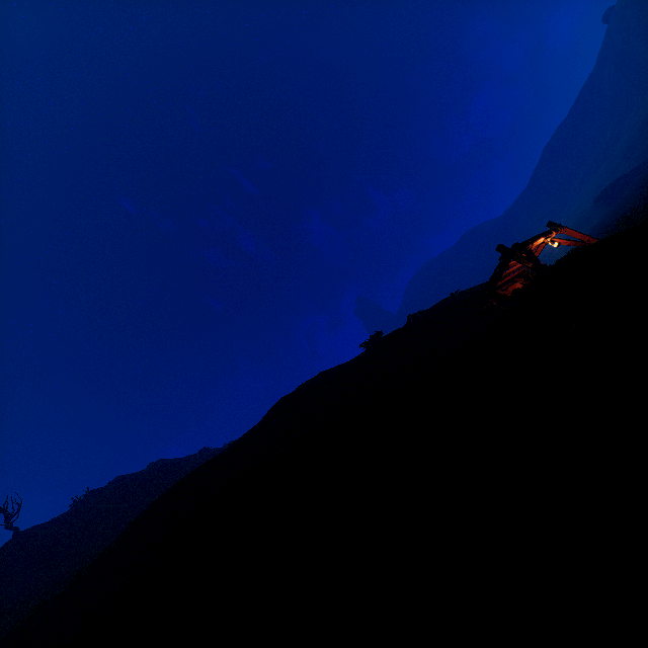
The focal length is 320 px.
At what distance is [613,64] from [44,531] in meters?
122

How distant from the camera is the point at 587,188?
72.2m

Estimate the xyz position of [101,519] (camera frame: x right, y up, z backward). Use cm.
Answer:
(-1723, -1519, -2512)

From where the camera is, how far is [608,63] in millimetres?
73438

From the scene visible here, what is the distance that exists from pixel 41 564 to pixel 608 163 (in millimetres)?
101512

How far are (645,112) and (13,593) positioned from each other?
99563 mm

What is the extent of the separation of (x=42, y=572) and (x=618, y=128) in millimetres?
110074

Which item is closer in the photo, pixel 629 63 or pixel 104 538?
pixel 104 538

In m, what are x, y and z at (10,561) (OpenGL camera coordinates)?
(-22.56, -17.10, -23.33)

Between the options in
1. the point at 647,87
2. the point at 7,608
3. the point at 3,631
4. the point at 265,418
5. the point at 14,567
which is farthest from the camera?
the point at 647,87

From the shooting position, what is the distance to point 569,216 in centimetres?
7362

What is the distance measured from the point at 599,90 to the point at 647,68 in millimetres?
22020

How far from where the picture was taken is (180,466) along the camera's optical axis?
106ft

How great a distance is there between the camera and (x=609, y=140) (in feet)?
232

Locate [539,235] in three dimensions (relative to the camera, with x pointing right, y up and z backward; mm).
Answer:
(8664, 3568, -13047)

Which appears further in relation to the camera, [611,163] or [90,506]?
[611,163]

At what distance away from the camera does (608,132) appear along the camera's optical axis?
2923 inches

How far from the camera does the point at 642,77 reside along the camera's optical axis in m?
63.1

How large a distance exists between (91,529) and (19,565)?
180 inches

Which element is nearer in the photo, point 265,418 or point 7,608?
point 265,418

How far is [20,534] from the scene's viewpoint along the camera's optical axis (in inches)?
1014

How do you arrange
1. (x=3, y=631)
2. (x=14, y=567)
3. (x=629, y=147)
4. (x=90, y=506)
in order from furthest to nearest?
(x=629, y=147) > (x=90, y=506) > (x=14, y=567) > (x=3, y=631)

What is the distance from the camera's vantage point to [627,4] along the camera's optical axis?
62.4m
